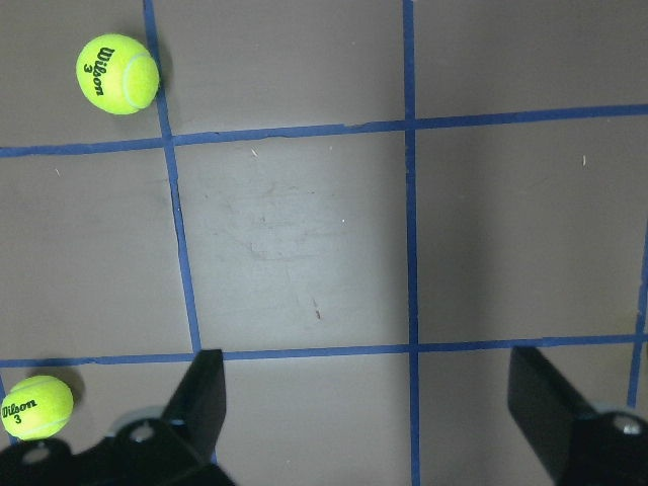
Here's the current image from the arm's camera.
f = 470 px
Can you tell how far the spot at pixel (542,147) is from the camera?
(A) 462mm (B) 214mm
(A) 462mm
Can you tell how far the spot at pixel (626,172) is from the camera?
(A) 977mm (B) 222mm (C) 465mm (D) 2053mm
(C) 465mm
Can you tell how far the spot at pixel (394,67) is from the camera?
(A) 448mm (B) 722mm
(A) 448mm
Can you tell how far the spot at pixel (316,93) is from the camera?
(A) 457mm (B) 706mm (C) 296mm (D) 1090mm
(A) 457mm
